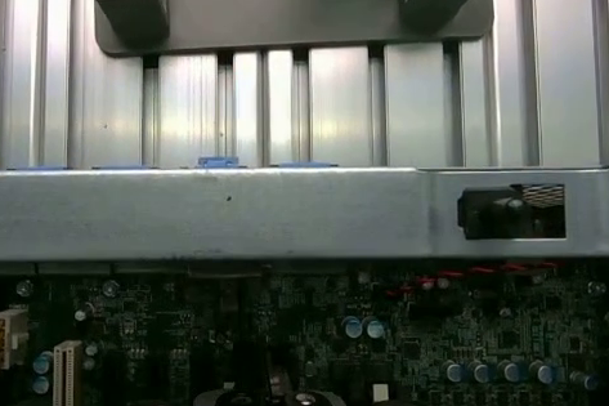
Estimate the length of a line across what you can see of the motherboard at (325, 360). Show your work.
Physical span: about 26.9 cm
Opposite edges: (25, 355), (602, 366)
Span in pixels = sqrt((602 - 25)^2 + (366 - 355)^2) = 577 px
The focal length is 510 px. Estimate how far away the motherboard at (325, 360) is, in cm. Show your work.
Depth = focal length * physical span / span in pixels = 510 * 26.9 / 577 = 23.8 cm
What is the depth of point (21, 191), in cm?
9.3
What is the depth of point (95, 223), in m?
0.09
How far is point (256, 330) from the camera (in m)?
0.24
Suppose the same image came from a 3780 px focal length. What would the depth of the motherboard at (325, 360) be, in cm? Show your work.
Depth = focal length * physical span / span in pixels = 3780 * 26.9 / 577 = 176.2 cm
